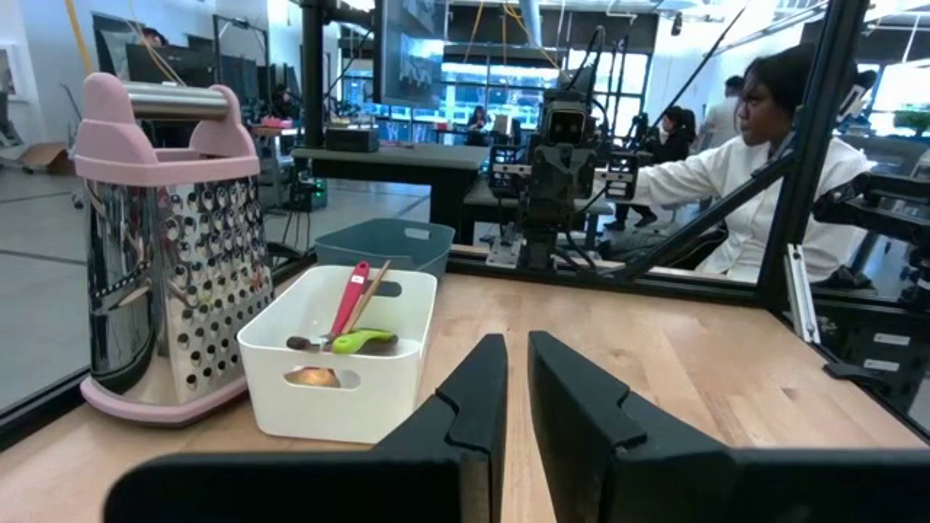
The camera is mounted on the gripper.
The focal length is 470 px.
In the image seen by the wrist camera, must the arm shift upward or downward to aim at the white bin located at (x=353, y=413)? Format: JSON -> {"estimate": "down"}
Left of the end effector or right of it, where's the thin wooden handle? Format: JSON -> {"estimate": "left"}
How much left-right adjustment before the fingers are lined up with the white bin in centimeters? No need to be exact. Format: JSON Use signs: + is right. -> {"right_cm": -10}
